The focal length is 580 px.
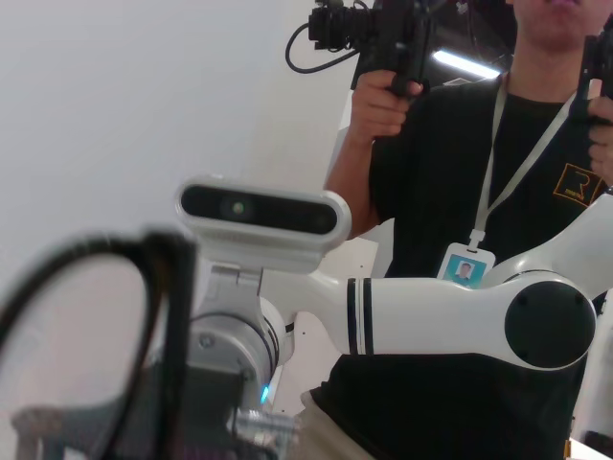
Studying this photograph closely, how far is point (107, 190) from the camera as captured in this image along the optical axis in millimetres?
624

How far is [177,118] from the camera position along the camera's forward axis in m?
0.683

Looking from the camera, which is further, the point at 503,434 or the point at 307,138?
the point at 307,138

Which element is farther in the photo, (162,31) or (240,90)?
(240,90)

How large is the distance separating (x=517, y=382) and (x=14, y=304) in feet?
1.962

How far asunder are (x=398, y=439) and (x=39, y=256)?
0.512 meters

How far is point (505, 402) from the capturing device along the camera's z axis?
74.8cm

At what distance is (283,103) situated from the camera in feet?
4.368

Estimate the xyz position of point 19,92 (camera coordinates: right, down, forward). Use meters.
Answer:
(-0.284, -0.143, 0.598)

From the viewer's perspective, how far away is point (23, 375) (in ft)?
2.032

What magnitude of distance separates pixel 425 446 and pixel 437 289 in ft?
1.269

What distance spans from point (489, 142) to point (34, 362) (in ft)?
1.972

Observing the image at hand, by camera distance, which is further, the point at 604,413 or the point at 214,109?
the point at 604,413

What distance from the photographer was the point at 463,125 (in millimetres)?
780

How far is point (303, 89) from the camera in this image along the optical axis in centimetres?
137.6

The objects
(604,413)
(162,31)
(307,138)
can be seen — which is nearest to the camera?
(162,31)

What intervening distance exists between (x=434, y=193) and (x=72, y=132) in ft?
1.495

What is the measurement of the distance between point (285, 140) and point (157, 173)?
2.459 ft

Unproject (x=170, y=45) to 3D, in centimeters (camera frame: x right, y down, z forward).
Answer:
(-14.1, -20.5, 64.1)

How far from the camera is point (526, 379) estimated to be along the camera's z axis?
74.3 cm

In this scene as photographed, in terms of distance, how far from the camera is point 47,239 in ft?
2.007

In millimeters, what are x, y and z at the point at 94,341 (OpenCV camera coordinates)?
(-220, 117, 628)

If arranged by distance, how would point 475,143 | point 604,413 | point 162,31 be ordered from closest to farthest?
point 162,31 < point 475,143 < point 604,413
